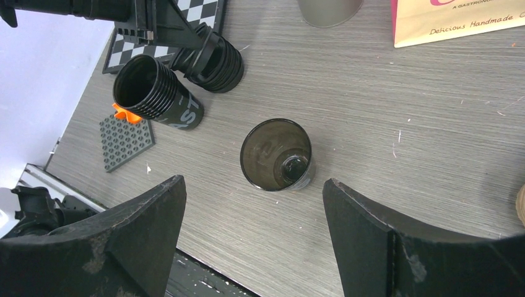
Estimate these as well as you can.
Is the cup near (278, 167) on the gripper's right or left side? Right
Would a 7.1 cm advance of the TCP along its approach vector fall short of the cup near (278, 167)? Yep
